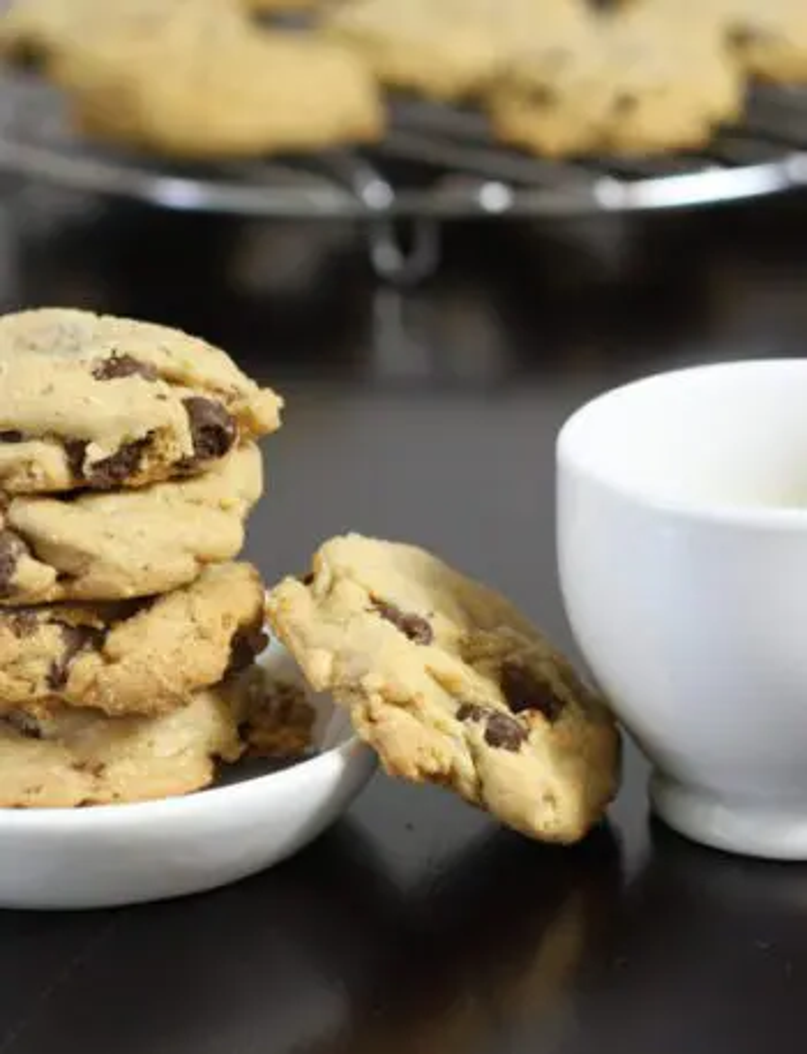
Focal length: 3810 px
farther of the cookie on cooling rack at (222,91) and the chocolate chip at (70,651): cookie on cooling rack
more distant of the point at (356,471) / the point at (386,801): point at (356,471)
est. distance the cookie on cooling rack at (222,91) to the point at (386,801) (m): 0.363
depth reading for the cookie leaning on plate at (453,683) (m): 0.599
